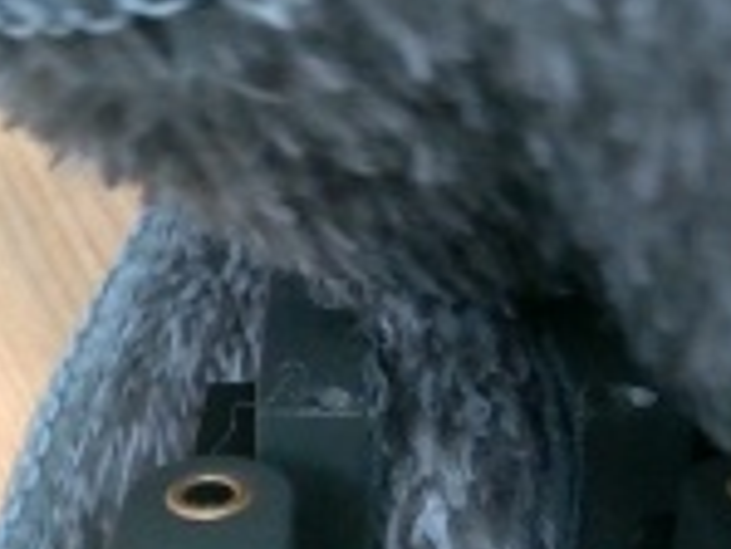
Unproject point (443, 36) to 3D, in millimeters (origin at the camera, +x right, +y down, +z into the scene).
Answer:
(5, -16, 72)

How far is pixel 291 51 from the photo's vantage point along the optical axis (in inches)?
2.88

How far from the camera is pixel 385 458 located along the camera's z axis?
8.2 centimetres

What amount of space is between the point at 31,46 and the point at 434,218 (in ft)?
0.106

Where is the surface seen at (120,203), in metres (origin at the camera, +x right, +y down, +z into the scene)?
(-0.048, -0.014, 0.209)

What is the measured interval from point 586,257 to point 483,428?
0.60 inches

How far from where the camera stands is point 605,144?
0.072m

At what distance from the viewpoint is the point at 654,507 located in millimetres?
78

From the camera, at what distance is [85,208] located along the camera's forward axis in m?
0.209

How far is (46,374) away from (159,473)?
12.4 cm

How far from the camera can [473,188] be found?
80 millimetres

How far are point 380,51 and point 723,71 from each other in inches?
0.89

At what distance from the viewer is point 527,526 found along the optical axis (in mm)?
79

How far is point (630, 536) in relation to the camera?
3.09 inches

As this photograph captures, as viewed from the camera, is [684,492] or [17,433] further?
[17,433]

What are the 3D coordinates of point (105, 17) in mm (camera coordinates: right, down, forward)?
(-18, -18, 73)

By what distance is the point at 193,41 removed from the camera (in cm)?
7.3

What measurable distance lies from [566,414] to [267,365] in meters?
0.023
